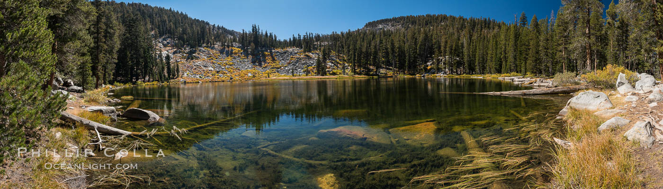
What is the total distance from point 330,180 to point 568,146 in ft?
24.7

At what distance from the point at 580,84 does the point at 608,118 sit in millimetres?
24289

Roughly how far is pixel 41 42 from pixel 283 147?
8.53 m

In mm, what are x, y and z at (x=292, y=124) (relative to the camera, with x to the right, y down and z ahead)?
(-2167, 1701, 14352)

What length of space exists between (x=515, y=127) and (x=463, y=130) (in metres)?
2.36

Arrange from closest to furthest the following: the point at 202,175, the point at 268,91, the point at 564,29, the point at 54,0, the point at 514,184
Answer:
the point at 514,184 → the point at 202,175 → the point at 54,0 → the point at 268,91 → the point at 564,29

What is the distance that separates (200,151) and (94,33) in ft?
133

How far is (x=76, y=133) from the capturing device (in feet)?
29.8

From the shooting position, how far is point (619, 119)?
27.0 feet

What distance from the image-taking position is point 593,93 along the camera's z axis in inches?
501

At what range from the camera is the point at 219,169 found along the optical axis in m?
7.75

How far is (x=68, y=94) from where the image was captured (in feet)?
26.8

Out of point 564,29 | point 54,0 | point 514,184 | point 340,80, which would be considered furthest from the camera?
point 340,80

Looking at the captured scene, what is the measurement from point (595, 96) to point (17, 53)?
22614 mm

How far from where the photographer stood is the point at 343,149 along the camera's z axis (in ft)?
30.8

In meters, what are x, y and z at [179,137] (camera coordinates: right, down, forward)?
(-6.81, 1.91, 11.44)

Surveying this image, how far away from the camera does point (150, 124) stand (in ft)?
46.4

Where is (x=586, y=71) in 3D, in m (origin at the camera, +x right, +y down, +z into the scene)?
(28.88, -2.63, 28.95)

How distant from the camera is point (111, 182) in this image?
640 centimetres

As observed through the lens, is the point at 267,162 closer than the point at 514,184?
No

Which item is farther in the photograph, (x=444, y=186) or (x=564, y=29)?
(x=564, y=29)

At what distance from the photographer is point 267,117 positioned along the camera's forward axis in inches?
664

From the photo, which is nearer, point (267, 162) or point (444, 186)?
point (444, 186)
